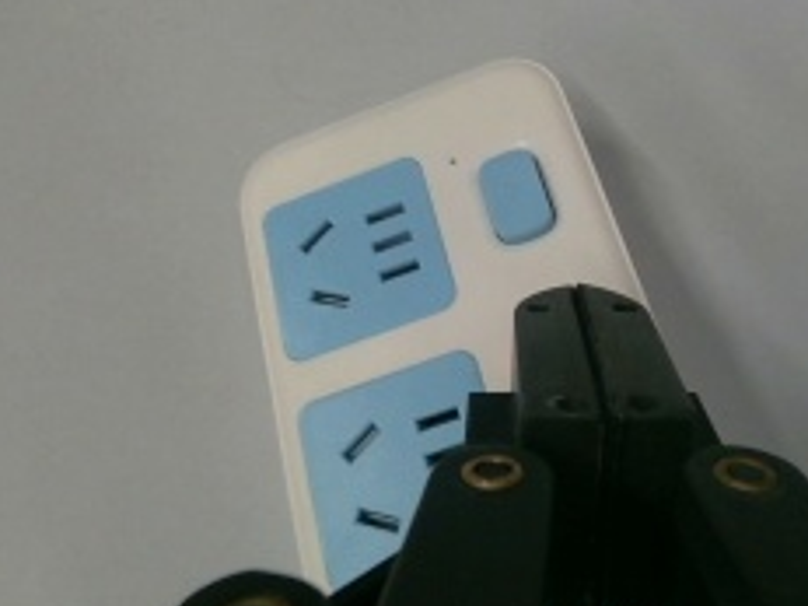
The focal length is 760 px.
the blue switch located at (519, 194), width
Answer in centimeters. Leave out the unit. 1.1
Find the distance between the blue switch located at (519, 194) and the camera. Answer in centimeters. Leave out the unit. 14.1
